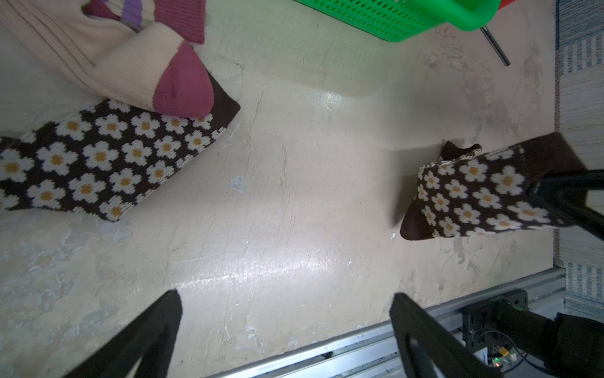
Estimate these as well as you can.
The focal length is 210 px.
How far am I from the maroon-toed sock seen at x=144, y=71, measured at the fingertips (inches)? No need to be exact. 7
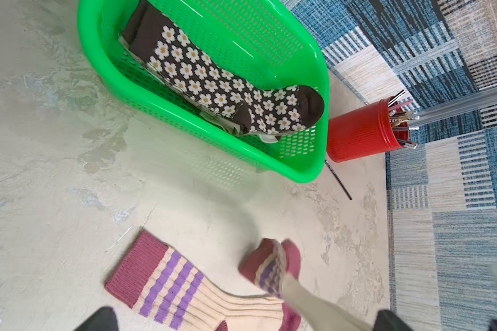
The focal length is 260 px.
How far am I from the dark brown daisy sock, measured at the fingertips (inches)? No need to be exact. 14
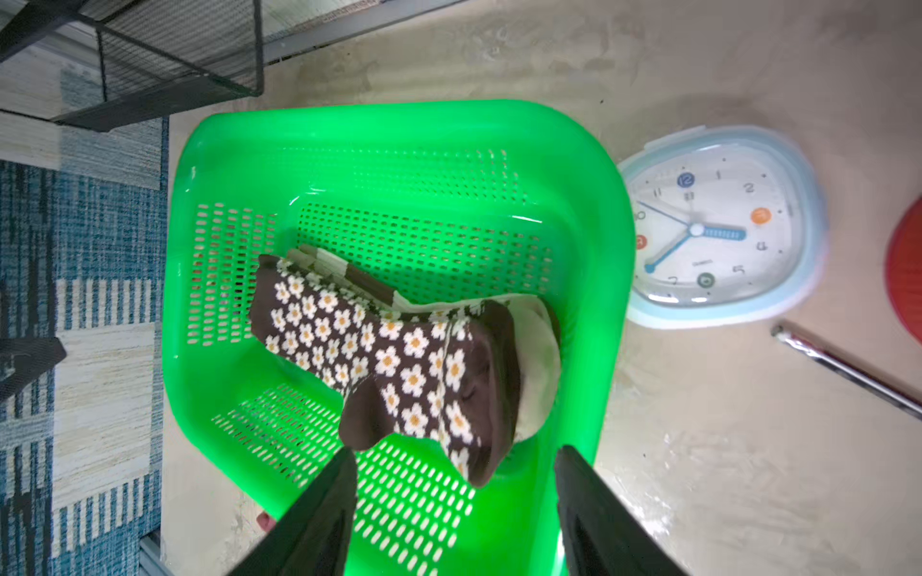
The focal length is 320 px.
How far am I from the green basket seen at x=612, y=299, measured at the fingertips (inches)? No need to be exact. 4
